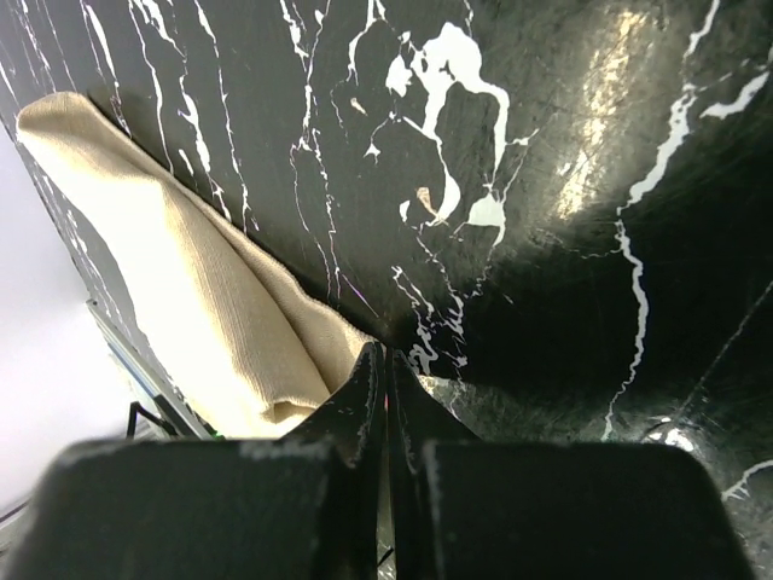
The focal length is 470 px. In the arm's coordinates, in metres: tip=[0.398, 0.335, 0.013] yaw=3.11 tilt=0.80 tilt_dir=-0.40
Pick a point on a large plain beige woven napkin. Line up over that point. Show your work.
Large plain beige woven napkin: at (254, 351)
Going straight down, the gripper lands at: (392, 351)
Offset right in the picture ≈ -0.048 m
Offset up in the picture ≈ -0.014 m
Picture right, in the arm's axes = (cos(yaw), sin(yaw)) = (cos(3.11), sin(3.11)) = (-1.000, 0.032)
Picture up, in the arm's axes = (-sin(yaw), cos(yaw)) = (-0.032, -1.000)
Move = offset right · picture right + offset up · picture up = -0.048 · (-1.000, 0.032) + (-0.014) · (-0.032, -1.000) = (0.048, 0.012) m
Target = tip + move = (0.398, 0.335) + (0.048, 0.012) = (0.446, 0.347) m
Distance to move = √(0.048² + 0.012²) = 0.049 m
Lined up before the move (within 0.02 m)? 0.049 ≥ 0.02, so no
